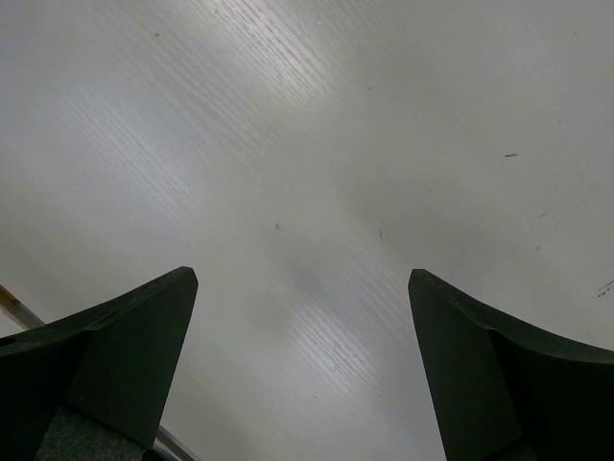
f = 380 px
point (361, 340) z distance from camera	27.8 cm
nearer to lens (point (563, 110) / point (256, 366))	Point (563, 110)
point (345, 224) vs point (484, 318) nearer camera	Point (484, 318)
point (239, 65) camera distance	23.7 cm
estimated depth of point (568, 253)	25.0 cm
